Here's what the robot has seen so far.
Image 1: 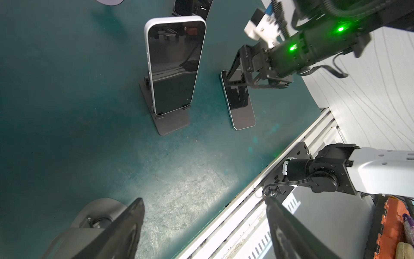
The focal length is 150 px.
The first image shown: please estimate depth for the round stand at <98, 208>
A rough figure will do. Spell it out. Twenty-three centimetres
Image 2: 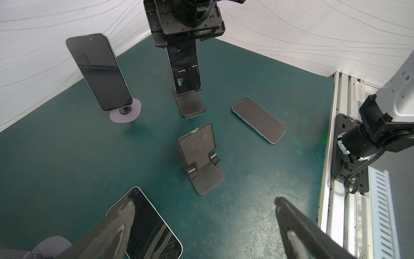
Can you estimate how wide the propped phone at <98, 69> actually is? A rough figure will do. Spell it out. Seven centimetres
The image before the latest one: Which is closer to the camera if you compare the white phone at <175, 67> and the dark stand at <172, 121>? The white phone
